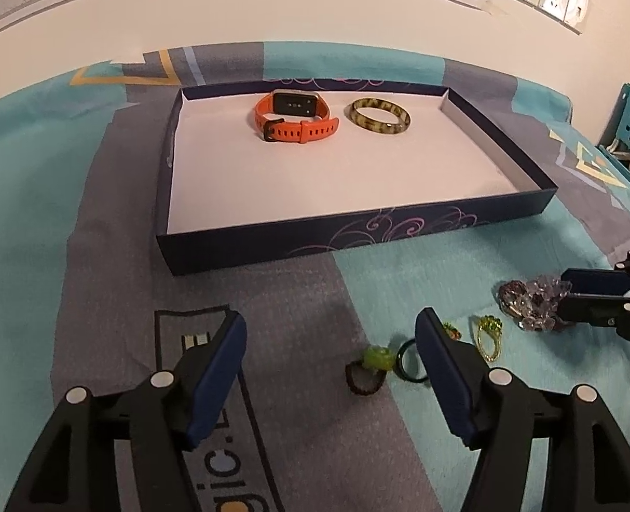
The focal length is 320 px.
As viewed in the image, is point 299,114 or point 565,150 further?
point 565,150

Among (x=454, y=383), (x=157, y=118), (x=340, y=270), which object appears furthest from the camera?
(x=157, y=118)

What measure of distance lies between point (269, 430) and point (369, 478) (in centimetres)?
4.8

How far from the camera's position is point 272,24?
0.297 meters

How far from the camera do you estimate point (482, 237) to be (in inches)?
8.08

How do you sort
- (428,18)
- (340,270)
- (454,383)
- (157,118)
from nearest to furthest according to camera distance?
(454,383)
(340,270)
(157,118)
(428,18)

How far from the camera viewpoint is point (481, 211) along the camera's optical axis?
195 mm

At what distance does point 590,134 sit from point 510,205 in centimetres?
76.2

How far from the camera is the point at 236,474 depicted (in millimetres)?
106

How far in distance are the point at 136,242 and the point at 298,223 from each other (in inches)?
3.97

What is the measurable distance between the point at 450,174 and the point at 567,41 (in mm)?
508

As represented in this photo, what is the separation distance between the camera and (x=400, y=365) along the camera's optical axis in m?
0.144

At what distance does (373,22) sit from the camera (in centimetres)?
31.9

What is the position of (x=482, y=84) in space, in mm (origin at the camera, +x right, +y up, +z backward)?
(261, 265, -396)

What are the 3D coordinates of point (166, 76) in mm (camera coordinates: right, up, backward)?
(-173, 201, -293)

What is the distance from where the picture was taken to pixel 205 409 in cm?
7.5

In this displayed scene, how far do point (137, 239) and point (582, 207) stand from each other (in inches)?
15.96

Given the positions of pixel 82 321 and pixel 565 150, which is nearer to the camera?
pixel 82 321

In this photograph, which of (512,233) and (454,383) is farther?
(512,233)

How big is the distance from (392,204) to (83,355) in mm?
212

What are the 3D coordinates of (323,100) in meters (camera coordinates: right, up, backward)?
(0.006, 0.138, -0.261)

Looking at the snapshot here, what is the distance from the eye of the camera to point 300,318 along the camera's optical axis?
0.516 feet

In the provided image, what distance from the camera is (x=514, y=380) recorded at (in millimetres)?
70
